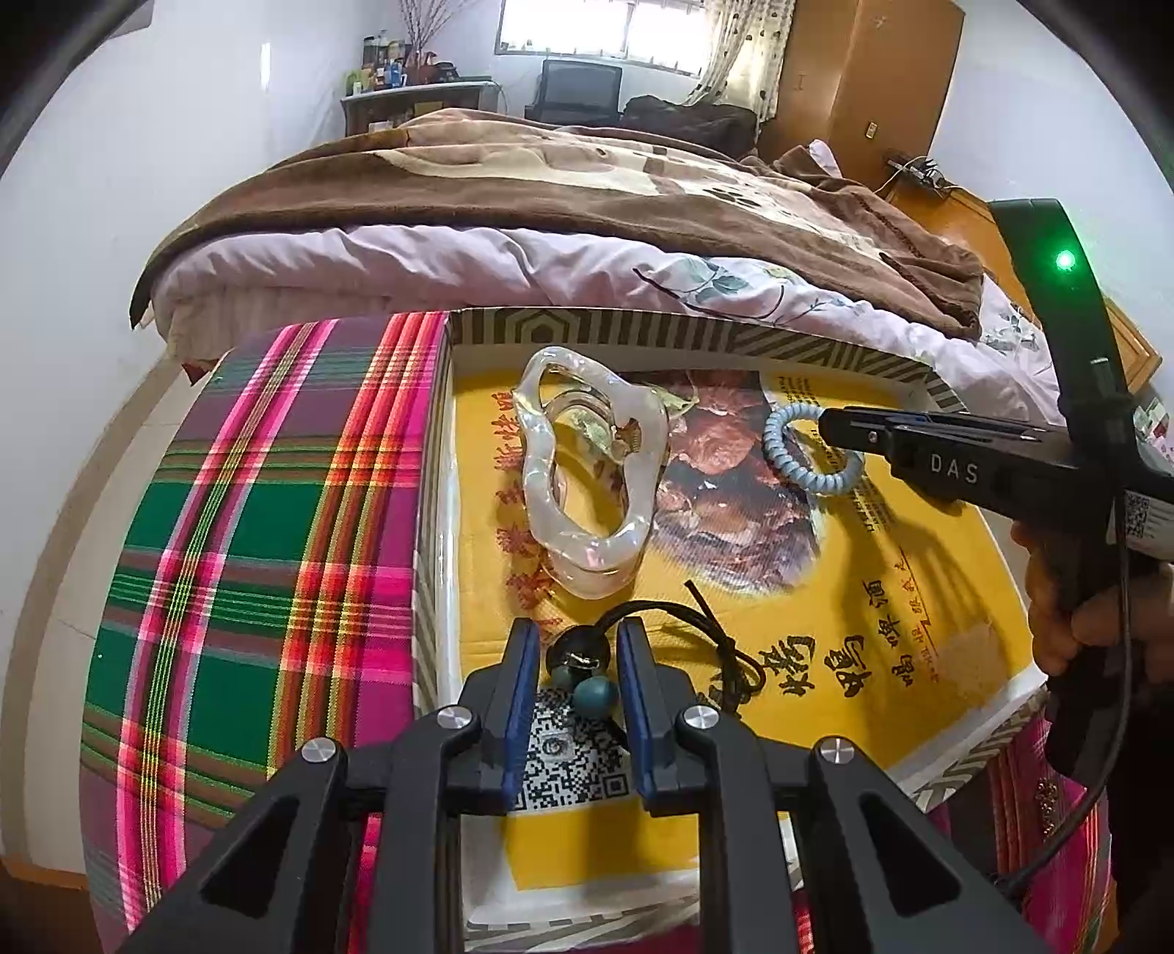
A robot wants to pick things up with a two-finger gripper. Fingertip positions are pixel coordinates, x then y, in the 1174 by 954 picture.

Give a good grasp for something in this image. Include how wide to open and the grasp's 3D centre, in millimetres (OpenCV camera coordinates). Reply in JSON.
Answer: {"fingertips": [[486, 486], [675, 474]], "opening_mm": 69, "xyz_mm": [1, -12, 160]}

